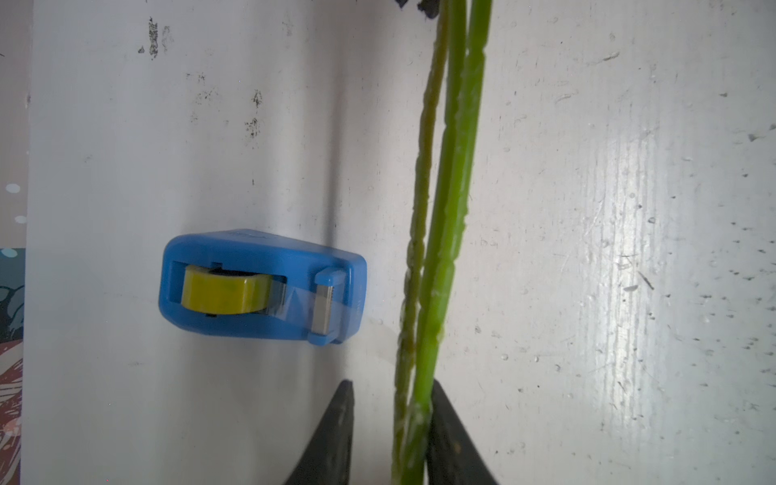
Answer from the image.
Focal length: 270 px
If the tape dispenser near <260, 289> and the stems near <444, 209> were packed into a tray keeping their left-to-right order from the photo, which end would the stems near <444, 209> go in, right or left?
right
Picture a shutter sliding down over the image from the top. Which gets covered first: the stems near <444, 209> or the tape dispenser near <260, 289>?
the stems
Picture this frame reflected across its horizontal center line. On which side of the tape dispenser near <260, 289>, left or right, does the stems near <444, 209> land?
right
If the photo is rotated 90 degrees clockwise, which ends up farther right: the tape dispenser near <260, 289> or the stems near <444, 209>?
the stems
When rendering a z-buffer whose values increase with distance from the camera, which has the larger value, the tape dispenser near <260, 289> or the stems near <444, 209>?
the tape dispenser
